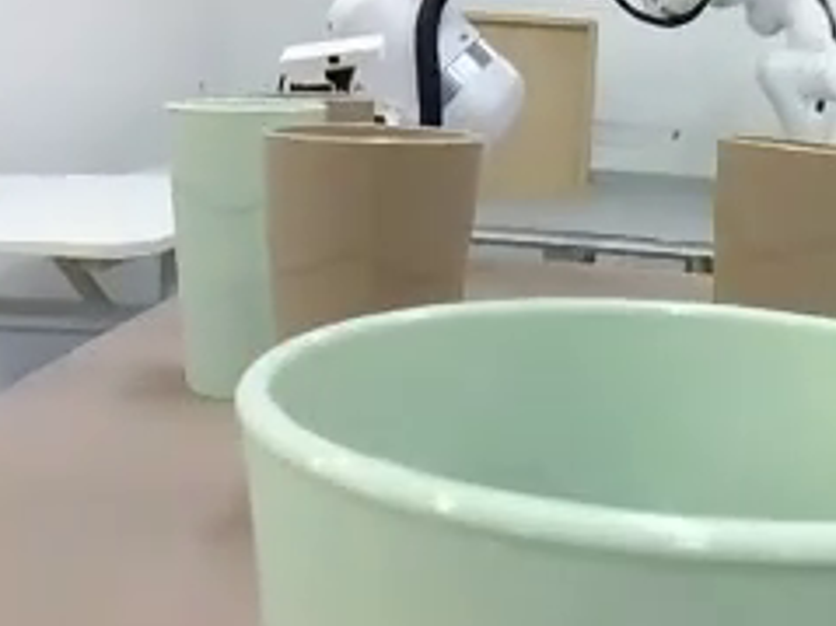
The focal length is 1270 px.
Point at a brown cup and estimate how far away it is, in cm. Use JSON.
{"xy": [369, 208], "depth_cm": 45.3}
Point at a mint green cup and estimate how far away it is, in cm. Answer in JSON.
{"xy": [680, 610], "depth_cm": 7.4}
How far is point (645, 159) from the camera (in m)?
3.627
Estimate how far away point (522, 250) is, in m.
2.027
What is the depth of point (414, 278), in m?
0.472
